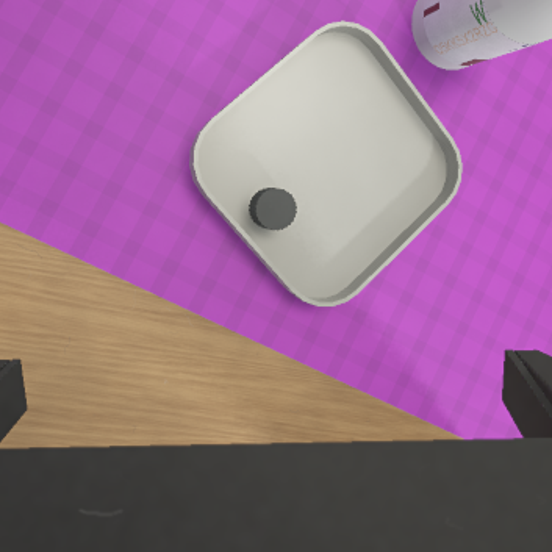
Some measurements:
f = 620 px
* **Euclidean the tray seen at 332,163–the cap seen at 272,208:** 0.051 metres
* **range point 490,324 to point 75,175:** 0.270 metres
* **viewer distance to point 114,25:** 0.320 metres
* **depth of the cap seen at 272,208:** 0.335 metres
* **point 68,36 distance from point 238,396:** 0.216 metres
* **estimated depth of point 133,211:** 0.336 metres
